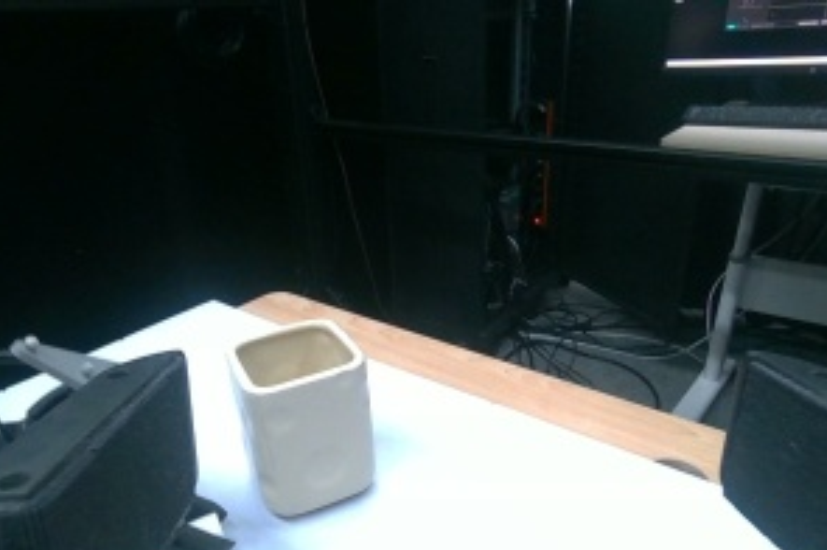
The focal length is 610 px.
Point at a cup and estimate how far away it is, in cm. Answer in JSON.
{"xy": [301, 383], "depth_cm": 37.1}
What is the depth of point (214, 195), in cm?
154.8
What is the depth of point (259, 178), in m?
1.64
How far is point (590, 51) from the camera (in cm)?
195.6
